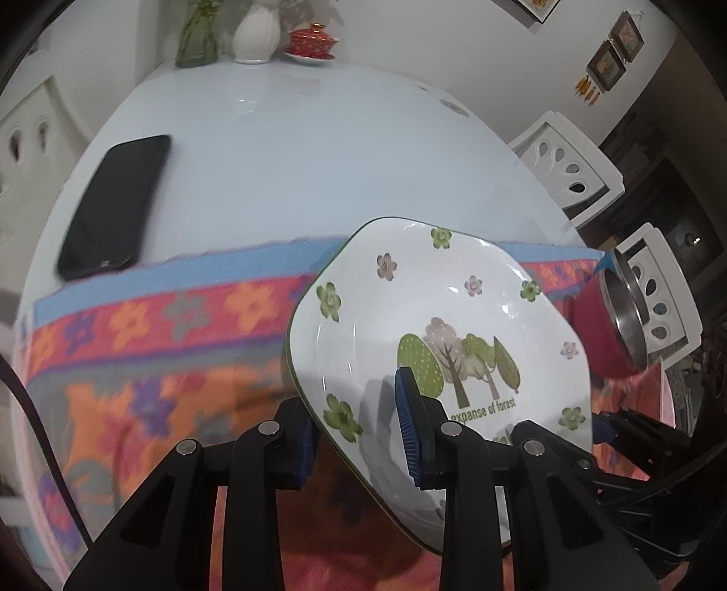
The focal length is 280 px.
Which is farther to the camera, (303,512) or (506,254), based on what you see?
(506,254)

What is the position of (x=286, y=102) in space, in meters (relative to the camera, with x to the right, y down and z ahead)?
(-0.100, -0.269, 0.295)

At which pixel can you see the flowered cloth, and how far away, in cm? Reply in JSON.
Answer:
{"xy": [159, 355], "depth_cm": 11.3}

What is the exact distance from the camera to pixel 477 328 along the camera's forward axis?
0.170 metres

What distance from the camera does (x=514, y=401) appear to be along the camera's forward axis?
151 mm

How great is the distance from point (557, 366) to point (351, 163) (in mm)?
253

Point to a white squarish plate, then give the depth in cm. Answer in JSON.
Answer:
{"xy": [436, 328], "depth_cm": 16.0}

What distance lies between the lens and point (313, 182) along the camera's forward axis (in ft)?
0.725

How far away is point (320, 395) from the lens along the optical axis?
97 millimetres

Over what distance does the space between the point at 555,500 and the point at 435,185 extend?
301 mm

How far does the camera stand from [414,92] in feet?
1.669

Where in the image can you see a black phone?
(114,205)

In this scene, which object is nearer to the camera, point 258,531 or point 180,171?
point 258,531

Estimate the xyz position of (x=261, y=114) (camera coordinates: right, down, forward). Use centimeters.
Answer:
(-11.8, -22.5, 26.3)

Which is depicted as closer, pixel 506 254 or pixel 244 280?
pixel 244 280

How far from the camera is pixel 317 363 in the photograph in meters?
0.105

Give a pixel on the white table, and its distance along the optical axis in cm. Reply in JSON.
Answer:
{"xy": [318, 159], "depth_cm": 24.1}

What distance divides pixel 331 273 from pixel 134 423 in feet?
0.410

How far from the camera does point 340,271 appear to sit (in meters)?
0.132

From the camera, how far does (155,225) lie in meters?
0.154

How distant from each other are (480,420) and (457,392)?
2.3 cm
